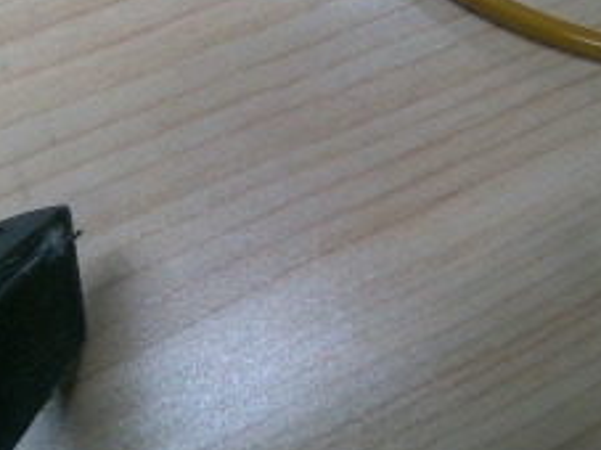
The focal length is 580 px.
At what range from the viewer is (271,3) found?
0.132 metres

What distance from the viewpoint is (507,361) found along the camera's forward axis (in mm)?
102

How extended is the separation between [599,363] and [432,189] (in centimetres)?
4.3

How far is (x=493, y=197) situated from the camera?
0.115m

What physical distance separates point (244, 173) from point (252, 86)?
21 millimetres

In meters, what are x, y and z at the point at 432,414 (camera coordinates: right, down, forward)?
(0.022, 0.032, 0.099)

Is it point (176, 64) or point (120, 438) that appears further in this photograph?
point (176, 64)

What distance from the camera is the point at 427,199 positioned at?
115mm

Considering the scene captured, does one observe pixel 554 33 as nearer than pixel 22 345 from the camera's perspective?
No

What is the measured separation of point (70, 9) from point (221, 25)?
0.036 meters

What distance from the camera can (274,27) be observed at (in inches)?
5.08

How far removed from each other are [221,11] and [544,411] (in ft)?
0.346

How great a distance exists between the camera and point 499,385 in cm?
10.1

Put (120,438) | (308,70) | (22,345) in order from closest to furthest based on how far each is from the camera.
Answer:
(22,345)
(120,438)
(308,70)

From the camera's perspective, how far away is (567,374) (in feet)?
0.332

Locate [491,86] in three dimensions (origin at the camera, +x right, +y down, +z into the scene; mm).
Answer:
(42, -30, 124)

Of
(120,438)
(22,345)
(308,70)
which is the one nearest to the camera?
(22,345)

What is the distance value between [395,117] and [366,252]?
3.1cm

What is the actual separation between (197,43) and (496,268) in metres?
0.080

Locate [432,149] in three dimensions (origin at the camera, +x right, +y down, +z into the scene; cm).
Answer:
(2.7, -1.6, 11.8)

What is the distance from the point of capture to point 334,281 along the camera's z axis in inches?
4.22

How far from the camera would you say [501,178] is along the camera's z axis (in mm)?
117

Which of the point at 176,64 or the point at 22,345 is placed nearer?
the point at 22,345
